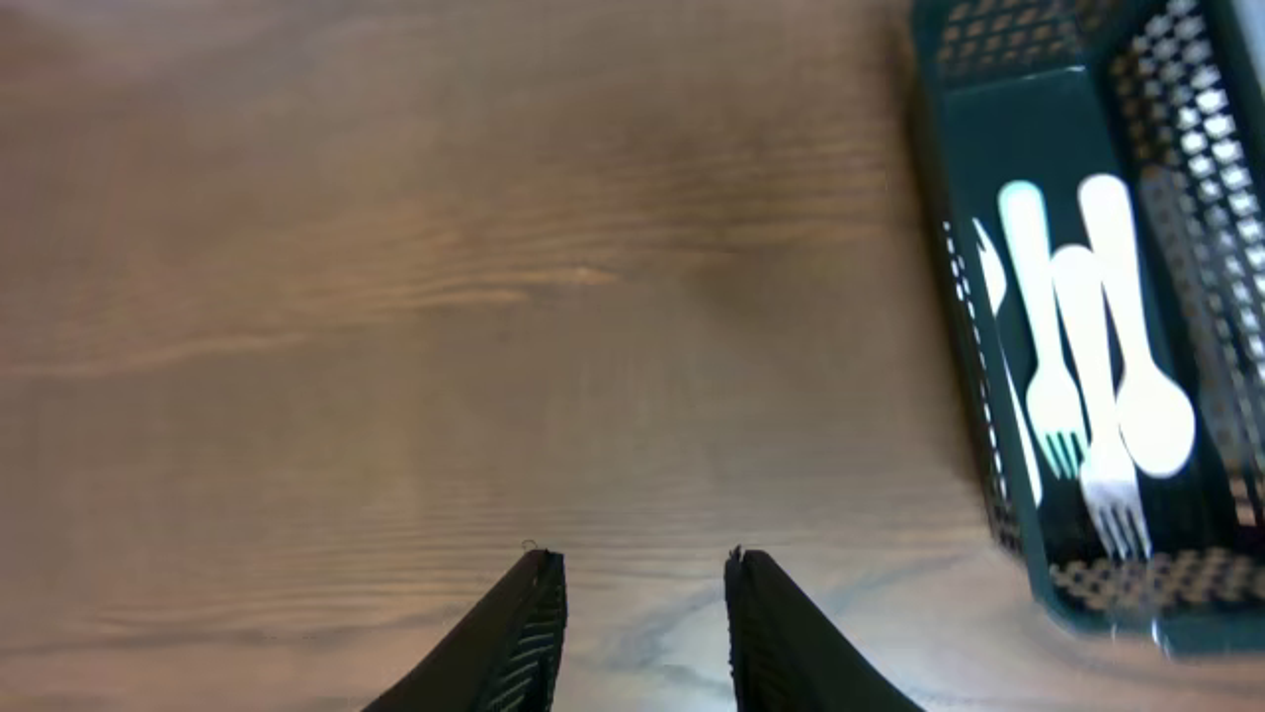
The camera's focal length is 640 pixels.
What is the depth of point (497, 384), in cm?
40.1
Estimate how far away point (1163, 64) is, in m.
0.31
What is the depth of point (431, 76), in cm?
44.3
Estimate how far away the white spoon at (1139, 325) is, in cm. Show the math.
Actual span ≈ 16.0 cm
Edge pixels: (1113, 176), (1167, 477)
Span in pixels = √((1167 - 1113)² + (477 - 176)²) = 306 px
Distance = focal length · actual span / span in pixels = 640 · 16.0 / 306 = 33.5 cm
